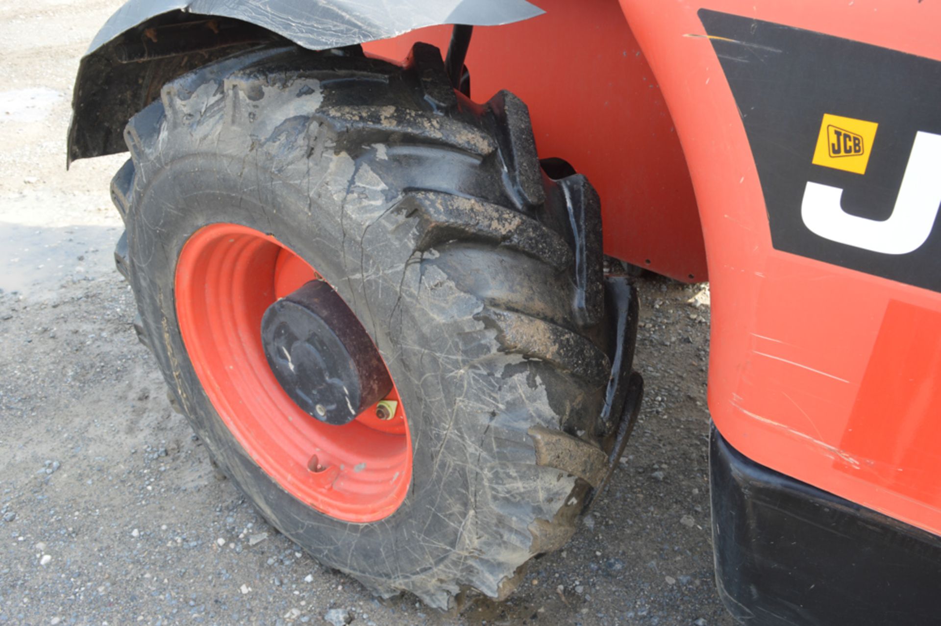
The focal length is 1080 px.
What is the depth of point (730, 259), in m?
1.413
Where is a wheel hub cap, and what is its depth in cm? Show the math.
Location: (324, 354)
Opposite edges: (284, 297), (361, 411)
Size in pixels = sqrt((361 - 284)**2 + (411 - 297)**2) = 138 px
Real size ~ 24.3 cm
Distance from the camera = focal length * real size / size in pixels = 1080 * 24.3 / 138 = 190.2 cm
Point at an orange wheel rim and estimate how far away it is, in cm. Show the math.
Location: (254, 392)
Opposite edges: (189, 240), (373, 519)
Size in pixels = sqrt((373 - 189)**2 + (519 - 240)**2) = 334 px
Real size ~ 66.2 cm
Distance from the camera = focal length * real size / size in pixels = 1080 * 66.2 / 334 = 214.1 cm
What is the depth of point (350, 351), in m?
1.870
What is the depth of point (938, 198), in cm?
126.5
